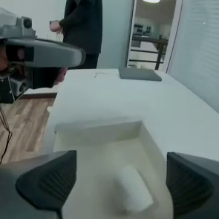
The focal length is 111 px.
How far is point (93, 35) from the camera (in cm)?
71.7
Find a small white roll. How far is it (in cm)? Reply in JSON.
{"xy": [131, 191], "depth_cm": 15.0}
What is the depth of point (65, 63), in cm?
11.9
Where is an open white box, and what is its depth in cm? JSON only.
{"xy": [101, 134], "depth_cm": 20.5}
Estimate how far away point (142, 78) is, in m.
0.542
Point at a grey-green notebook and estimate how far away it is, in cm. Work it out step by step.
Pixel: (139, 73)
Opposite edges: (118, 72), (159, 76)
Apparent size = √((159 − 118)² + (76 − 72)²) = 41 px
Actual size ≈ 22.0 cm
Distance = focal length × actual size ÷ apparent size = 111 × 22.0 ÷ 41 = 59.6 cm
